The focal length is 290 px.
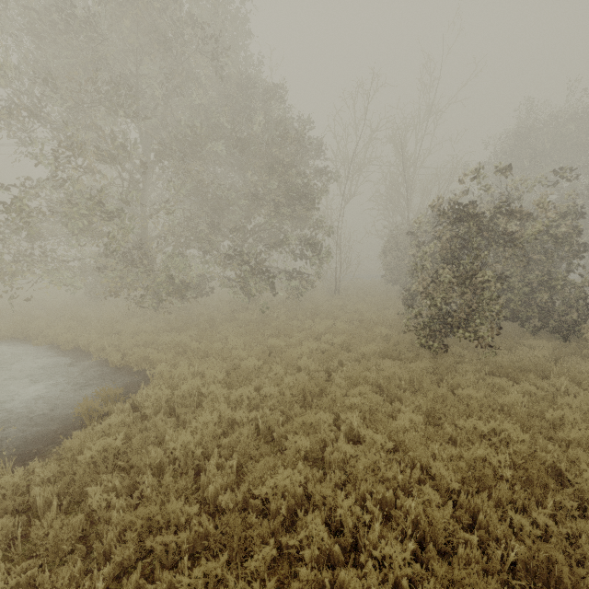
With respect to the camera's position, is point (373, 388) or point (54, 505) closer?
point (54, 505)

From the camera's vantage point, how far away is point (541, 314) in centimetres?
1171

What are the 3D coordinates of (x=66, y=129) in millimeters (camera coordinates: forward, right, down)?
(8797, -6804, -4934)

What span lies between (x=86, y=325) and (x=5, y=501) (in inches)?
426

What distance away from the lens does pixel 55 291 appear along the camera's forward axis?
2197cm

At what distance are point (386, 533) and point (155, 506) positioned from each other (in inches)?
116

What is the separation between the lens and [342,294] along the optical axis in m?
20.5

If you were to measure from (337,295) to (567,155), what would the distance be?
18268 millimetres

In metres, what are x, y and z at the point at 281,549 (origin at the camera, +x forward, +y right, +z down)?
(3.80, -0.17, 3.29)

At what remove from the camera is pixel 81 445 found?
5152 millimetres

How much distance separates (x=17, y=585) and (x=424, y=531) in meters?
4.81

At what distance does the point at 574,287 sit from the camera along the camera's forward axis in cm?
1077

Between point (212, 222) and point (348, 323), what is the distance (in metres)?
7.97

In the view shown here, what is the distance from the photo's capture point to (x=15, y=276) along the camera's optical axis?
38.5 feet

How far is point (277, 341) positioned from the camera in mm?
10289

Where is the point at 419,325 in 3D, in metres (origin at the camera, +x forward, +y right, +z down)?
(9.75, 4.13, 1.02)

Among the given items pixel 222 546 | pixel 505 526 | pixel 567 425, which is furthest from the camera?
pixel 567 425

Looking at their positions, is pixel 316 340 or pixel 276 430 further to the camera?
pixel 316 340

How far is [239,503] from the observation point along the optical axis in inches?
169

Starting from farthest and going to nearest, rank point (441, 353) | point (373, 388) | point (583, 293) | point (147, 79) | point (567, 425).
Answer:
1. point (147, 79)
2. point (583, 293)
3. point (441, 353)
4. point (373, 388)
5. point (567, 425)

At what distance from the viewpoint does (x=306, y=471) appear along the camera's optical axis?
4.62 m

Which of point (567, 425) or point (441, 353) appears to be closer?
point (567, 425)

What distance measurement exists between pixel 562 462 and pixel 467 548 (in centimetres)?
276
